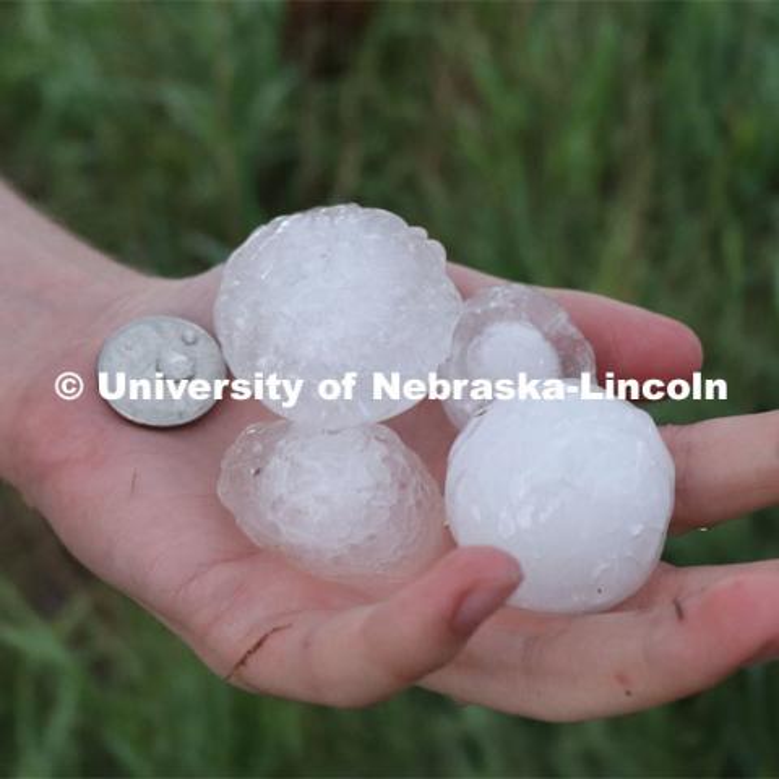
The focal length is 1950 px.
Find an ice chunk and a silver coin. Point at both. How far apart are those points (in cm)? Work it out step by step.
Ice chunk: pixel (338, 309), depth ≈ 35.3 cm
Silver coin: pixel (159, 369), depth ≈ 37.1 cm
Gap across the image ≈ 3.6 cm
Depth gap = 37.1 - 35.3 = 1.8 cm
Straight-line distance = √(gap across the image² + depth gap²) = √(3.6² + 1.8²) = 4.0 cm
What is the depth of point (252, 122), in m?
0.487
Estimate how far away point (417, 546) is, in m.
0.346
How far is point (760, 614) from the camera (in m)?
0.287
